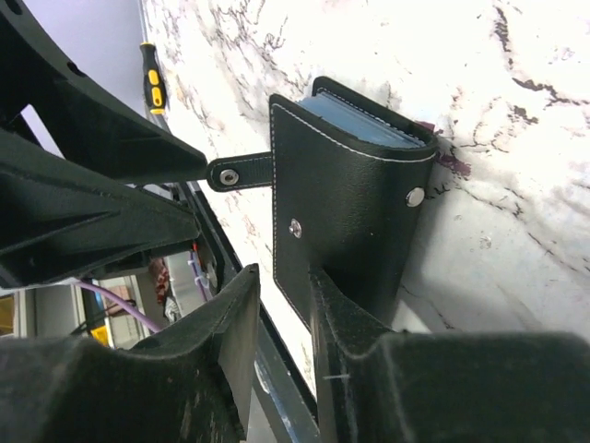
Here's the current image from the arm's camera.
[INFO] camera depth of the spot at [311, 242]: 0.148 meters
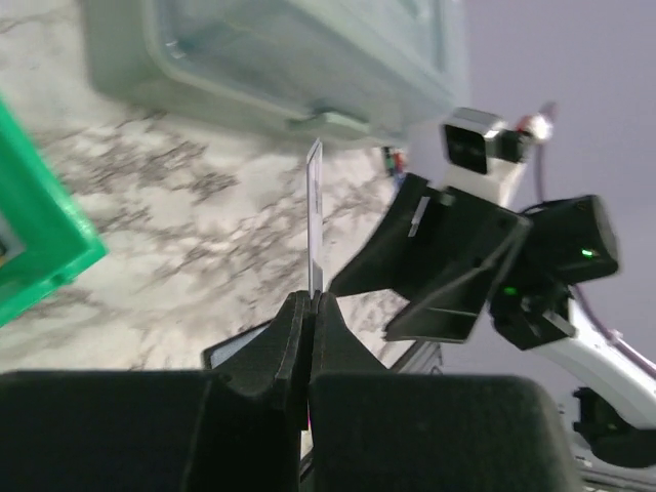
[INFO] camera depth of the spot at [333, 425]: 0.030 meters
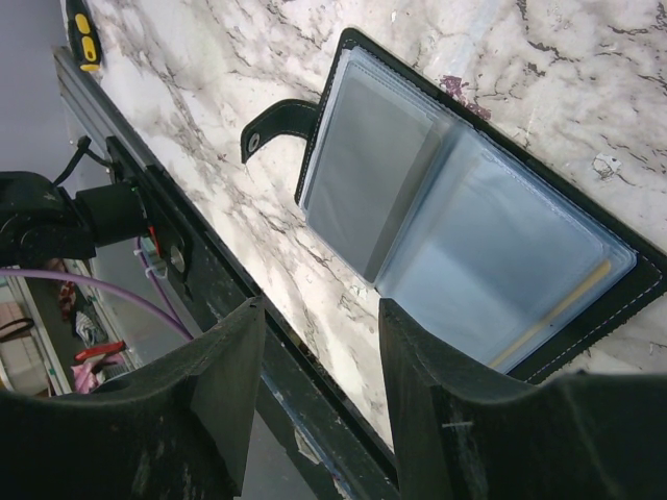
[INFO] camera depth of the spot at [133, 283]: 0.638 meters
